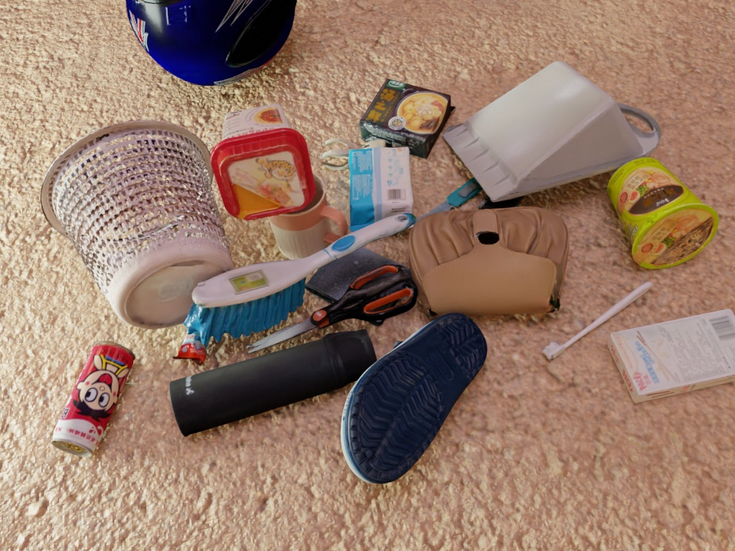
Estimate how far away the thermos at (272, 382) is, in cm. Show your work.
Edge pixels: (173, 410), (375, 350)
Actual size across the line of sight ≈ 25.6 cm
Size in pixels = sqrt((375 - 173)^2 + (410 - 350)^2) = 211 px
Focal length ≈ 700 px
Depth = focal length * actual size / size in pixels = 700 * 25.6 / 211 = 84.9 cm
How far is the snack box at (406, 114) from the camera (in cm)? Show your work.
Edge pixels: (367, 108), (443, 130)
Actual size across the line of sight ≈ 12.4 cm
Size in pixels = sqrt((443 - 367)^2 + (130 - 108)^2) = 79 px
Depth = focal length * actual size / size in pixels = 700 * 12.4 / 79 = 109.9 cm
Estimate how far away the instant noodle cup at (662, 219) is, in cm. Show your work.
Edge pixels: (610, 177), (696, 253)
Actual size across the line of sight ≈ 15.2 cm
Size in pixels = sqrt((696 - 610)^2 + (253 - 177)^2) = 115 px
Depth = focal length * actual size / size in pixels = 700 * 15.2 / 115 = 92.5 cm
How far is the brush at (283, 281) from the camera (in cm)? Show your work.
Edge pixels: (191, 297), (415, 221)
Actual size across the line of sight ≈ 30.0 cm
Size in pixels = sqrt((415 - 191)^2 + (297 - 221)^2) = 237 px
Depth = focal length * actual size / size in pixels = 700 * 30.0 / 237 = 88.6 cm
